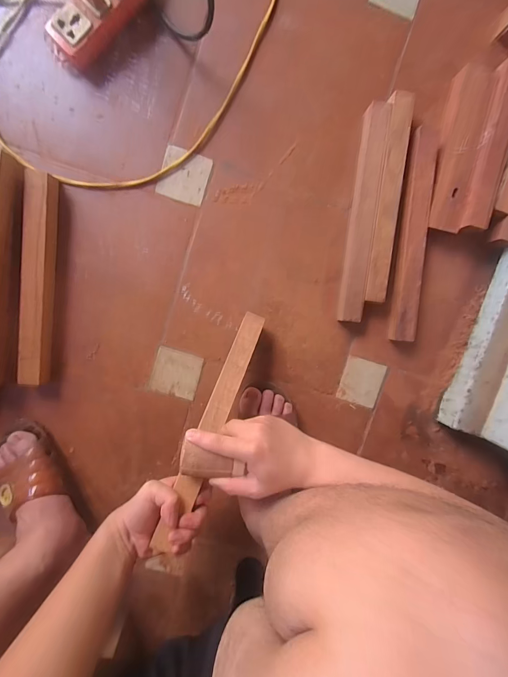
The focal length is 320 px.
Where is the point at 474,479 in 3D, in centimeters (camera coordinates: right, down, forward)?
(39.5, 25.3, 58.2)

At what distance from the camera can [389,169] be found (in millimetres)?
502

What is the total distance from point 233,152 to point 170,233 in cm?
16.3

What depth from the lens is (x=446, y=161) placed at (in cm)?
51.2

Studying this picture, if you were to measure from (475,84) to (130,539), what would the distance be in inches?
32.28

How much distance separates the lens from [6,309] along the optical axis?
1.628ft

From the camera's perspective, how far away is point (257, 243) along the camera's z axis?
0.534m

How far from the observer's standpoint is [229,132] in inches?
20.15

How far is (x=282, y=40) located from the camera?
0.507m

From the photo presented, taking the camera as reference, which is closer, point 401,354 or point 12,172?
point 12,172

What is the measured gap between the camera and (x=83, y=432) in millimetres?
541

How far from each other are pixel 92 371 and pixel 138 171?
0.331 metres

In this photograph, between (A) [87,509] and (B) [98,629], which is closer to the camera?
(B) [98,629]

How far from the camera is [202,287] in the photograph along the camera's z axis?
1.752ft

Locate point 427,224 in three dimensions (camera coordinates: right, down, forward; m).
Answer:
(0.276, -0.181, 0.517)

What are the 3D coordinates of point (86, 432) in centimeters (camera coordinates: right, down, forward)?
(-28.0, 15.6, 54.2)

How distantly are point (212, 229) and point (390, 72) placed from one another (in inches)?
15.07

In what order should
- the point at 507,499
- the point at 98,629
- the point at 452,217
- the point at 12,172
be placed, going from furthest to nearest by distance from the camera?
the point at 507,499, the point at 452,217, the point at 12,172, the point at 98,629

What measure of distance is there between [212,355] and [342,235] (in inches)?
11.69

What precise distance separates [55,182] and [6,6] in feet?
0.874

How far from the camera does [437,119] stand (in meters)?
0.522

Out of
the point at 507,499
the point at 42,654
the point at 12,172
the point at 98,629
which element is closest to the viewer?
the point at 42,654

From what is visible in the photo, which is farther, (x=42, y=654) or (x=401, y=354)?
(x=401, y=354)
